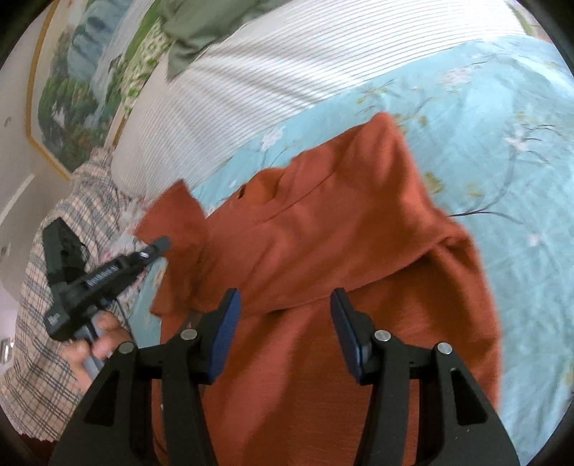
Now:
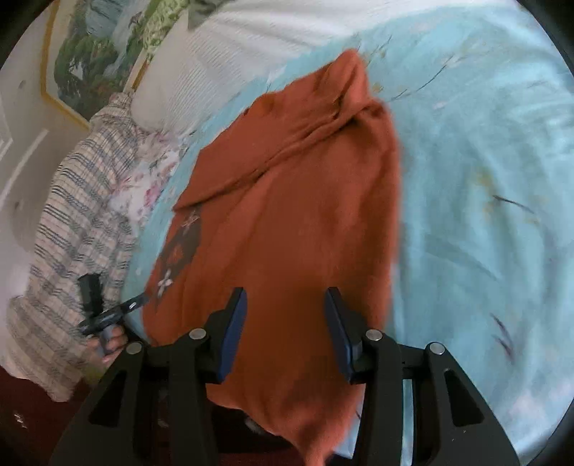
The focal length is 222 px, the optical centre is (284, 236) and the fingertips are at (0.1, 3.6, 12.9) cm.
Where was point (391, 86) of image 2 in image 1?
[455, 184]
